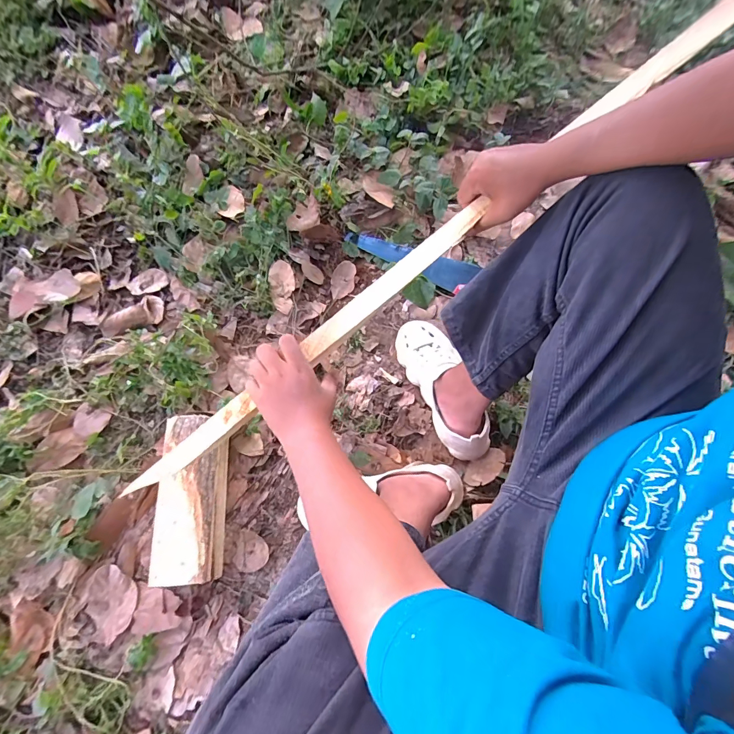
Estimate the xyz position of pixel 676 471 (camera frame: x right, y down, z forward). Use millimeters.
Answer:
(224, 75, 273)

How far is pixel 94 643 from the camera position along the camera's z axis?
0.640 meters

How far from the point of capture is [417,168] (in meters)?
0.897

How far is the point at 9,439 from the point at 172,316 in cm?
34.2

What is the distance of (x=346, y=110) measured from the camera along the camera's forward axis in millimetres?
899

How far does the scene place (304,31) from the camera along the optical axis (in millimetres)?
1017

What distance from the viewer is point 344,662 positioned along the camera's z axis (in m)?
0.313

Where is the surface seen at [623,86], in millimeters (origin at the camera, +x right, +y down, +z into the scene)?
(339, -371, 483)

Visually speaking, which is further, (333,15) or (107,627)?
(333,15)

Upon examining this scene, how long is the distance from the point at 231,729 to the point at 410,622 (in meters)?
0.164

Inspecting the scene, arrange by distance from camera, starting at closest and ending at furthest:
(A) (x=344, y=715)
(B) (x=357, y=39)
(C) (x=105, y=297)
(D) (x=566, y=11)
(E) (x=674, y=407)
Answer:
(A) (x=344, y=715) < (E) (x=674, y=407) < (C) (x=105, y=297) < (B) (x=357, y=39) < (D) (x=566, y=11)

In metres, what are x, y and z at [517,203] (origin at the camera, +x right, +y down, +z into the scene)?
(0.187, -0.204, 0.460)

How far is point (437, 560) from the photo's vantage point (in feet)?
1.254

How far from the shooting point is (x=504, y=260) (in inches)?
21.29

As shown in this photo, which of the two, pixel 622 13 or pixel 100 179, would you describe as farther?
pixel 622 13

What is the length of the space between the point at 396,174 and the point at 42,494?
94.9cm

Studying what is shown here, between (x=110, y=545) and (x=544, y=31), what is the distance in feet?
5.334

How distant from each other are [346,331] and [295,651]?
354 mm

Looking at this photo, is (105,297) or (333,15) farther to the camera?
(333,15)

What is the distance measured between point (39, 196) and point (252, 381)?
82.0cm

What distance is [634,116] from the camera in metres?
0.355

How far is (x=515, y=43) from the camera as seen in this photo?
100.1 centimetres

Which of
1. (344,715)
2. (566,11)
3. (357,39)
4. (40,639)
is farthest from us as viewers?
(566,11)
